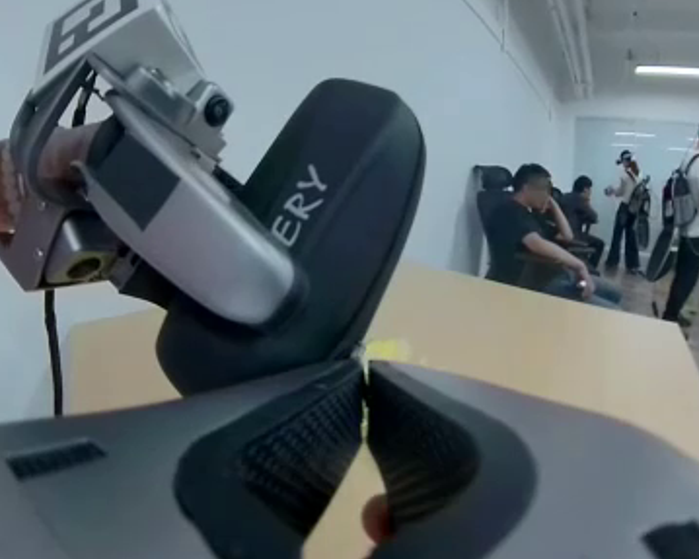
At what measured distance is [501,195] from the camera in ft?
4.73

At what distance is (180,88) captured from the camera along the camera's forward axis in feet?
0.42

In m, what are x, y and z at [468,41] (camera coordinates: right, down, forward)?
(0.684, -1.336, 1.246)

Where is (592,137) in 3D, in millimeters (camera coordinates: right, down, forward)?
(3764, -2007, 3295)

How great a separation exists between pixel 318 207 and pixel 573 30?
3637 millimetres

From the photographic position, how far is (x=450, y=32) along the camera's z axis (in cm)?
111.5

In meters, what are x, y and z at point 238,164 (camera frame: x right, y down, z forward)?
(-0.293, -0.287, 0.697)

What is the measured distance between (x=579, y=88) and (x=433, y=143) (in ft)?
12.81

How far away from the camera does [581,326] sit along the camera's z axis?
57.6 centimetres

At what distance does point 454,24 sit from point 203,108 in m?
1.70

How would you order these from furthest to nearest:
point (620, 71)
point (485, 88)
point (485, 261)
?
point (620, 71) > point (485, 261) > point (485, 88)

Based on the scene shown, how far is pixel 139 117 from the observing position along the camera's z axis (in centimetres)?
9.5

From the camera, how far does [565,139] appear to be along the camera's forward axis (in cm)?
355.2

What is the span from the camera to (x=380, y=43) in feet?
2.83

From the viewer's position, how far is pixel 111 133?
0.10 metres

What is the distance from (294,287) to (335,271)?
0.061 feet

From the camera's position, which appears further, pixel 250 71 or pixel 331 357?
pixel 250 71

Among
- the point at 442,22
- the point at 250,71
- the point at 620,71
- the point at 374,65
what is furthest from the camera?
the point at 620,71

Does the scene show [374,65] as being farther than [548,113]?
No

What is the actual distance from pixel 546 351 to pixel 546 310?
0.657 feet

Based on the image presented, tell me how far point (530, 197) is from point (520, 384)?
4.418ft

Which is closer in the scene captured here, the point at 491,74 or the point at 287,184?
the point at 287,184

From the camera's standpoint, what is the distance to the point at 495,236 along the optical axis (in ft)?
4.74
